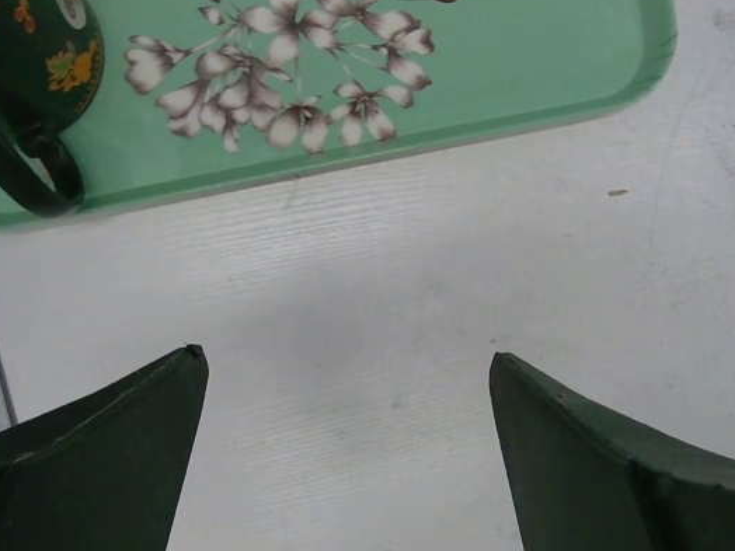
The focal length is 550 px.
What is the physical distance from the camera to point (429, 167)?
1.120ft

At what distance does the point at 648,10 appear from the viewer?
34.5 centimetres

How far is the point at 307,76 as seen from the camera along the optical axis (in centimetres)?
32.8

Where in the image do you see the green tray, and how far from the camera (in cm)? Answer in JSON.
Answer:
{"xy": [549, 69], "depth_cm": 34.3}

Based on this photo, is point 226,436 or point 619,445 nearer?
point 619,445

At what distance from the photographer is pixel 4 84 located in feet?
0.805

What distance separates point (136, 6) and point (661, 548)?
355 millimetres

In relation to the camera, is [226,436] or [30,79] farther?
[226,436]

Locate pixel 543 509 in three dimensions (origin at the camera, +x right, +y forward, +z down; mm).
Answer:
(34, 103, 45)

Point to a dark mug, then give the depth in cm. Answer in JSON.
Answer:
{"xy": [16, 27], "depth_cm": 23.1}

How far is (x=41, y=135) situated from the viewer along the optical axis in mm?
288

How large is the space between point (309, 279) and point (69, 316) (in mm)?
144

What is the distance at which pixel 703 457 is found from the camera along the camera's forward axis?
7.7 centimetres

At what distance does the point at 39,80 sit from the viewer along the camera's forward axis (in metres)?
0.264

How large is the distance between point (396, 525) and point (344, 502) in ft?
0.121

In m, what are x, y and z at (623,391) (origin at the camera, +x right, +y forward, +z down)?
(0.168, 0.358, 0.076)

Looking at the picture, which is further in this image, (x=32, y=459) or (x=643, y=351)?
(x=643, y=351)

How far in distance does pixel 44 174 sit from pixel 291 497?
0.241 meters

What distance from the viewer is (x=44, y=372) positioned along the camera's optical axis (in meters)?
0.324
